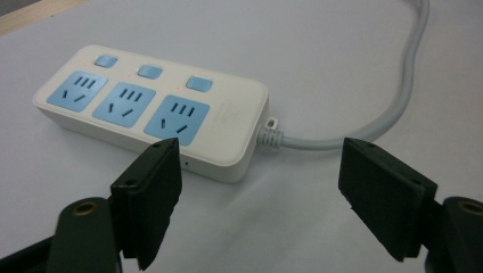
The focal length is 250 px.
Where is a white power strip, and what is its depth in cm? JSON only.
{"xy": [134, 99], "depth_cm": 17.4}
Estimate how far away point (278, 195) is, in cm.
16.7
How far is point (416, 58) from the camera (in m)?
0.233
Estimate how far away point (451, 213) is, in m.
0.061
